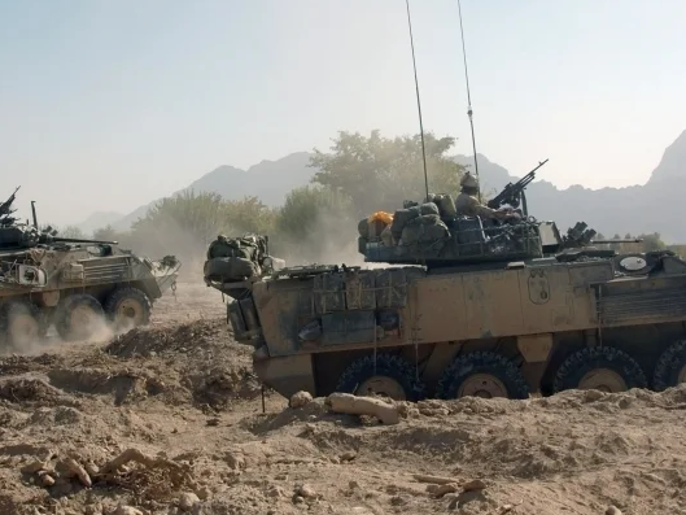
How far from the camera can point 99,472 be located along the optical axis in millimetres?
7467

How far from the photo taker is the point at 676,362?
1098 cm

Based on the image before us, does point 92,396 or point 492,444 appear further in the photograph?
point 92,396

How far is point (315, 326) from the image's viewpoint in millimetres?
11215

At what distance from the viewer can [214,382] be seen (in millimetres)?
13153

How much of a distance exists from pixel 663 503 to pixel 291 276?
5.84m

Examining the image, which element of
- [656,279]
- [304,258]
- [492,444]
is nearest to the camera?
[492,444]

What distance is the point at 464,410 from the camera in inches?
368

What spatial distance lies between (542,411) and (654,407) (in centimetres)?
95

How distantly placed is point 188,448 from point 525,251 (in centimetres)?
449

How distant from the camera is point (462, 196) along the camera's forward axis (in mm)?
12049

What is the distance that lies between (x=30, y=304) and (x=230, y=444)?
38.0 ft

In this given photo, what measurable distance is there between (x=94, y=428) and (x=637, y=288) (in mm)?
5786

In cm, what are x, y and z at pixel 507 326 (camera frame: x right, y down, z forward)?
(176, 73, 1114)

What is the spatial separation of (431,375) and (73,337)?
10.4 metres

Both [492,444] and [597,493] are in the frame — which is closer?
[597,493]

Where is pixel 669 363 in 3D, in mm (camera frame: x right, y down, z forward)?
(3433, 1117, 11000)

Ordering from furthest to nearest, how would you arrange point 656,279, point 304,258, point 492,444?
1. point 304,258
2. point 656,279
3. point 492,444

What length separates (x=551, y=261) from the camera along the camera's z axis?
443 inches

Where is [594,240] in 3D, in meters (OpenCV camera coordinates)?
(3.22, -0.22, 13.36)

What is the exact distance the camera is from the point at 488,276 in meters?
11.1

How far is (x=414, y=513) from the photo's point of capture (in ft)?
19.5

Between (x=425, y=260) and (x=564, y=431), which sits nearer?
(x=564, y=431)
